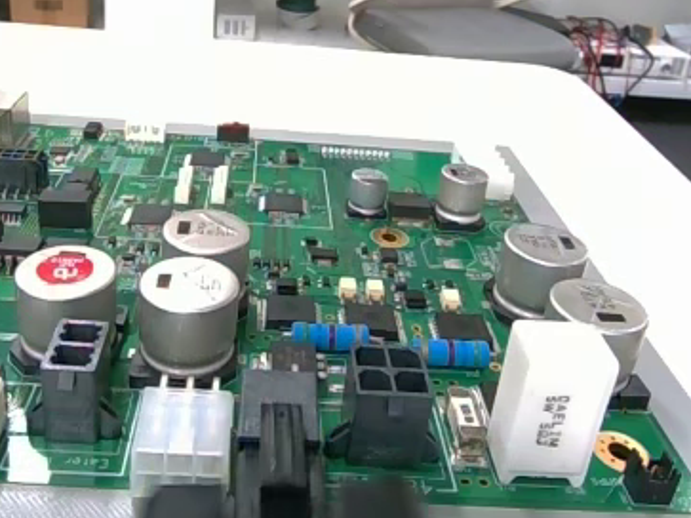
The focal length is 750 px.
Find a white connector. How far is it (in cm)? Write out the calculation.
Position in the image: (189, 438)
Endpoints: (133, 437), (232, 442)
Apparent span = sqrt((232 - 133)^2 + (442 - 437)^2) = 99 px
Actual span ≈ 1.5 cm
Depth = focal length * actual span / apparent span = 750 * 1.5 / 99 = 11.4 cm
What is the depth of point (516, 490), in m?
0.121
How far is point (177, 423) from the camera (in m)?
0.117
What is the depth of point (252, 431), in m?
0.115
